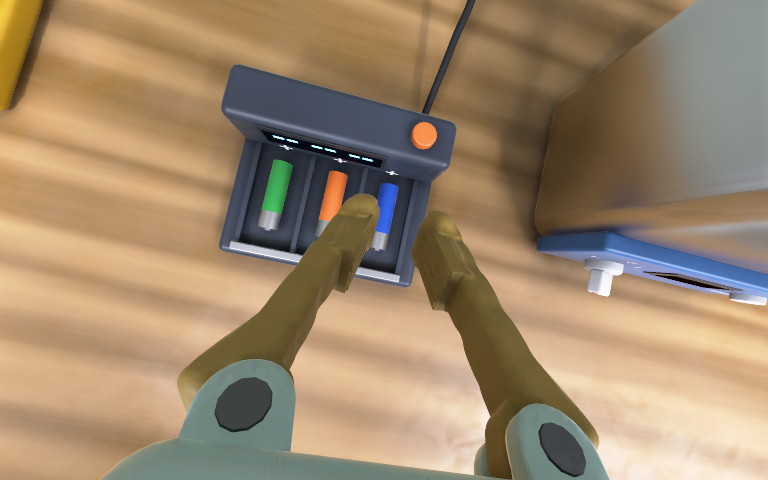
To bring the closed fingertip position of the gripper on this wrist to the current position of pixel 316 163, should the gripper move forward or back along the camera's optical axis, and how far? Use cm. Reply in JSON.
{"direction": "forward", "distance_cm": 7.7}

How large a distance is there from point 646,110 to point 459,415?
0.840 feet

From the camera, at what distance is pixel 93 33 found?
215mm

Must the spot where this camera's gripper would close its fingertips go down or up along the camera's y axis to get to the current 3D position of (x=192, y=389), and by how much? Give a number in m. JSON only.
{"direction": "down", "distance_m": 0.035}

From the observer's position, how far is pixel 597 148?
194 mm

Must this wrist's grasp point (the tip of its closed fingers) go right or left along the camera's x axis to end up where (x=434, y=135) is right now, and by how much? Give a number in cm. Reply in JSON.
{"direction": "right", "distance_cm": 2.6}

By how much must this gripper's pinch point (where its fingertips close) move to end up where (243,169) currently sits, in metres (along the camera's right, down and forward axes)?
(-0.111, -0.047, 0.071)

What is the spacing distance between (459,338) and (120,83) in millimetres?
342

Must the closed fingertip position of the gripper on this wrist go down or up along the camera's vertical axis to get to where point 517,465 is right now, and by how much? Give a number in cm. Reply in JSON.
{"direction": "down", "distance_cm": 5.1}

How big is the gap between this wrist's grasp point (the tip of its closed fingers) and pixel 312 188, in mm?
103

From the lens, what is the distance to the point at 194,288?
0.22m

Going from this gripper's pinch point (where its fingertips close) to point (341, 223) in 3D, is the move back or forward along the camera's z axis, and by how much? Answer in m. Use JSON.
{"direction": "back", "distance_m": 0.026}

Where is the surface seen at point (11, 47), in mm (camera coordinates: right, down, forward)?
(-266, -138, 197)

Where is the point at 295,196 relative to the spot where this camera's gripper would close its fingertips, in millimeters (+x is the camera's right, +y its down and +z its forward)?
(-73, -28, 74)

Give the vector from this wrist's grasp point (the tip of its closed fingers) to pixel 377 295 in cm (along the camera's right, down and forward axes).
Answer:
(-1.1, 5.2, 9.7)

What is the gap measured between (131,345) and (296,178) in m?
0.18

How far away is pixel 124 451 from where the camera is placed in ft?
0.67

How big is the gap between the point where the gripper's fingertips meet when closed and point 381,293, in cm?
11.0

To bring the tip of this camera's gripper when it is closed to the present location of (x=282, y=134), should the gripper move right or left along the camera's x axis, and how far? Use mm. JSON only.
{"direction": "left", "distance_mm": 71}

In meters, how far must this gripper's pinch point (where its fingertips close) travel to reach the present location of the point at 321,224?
0.08
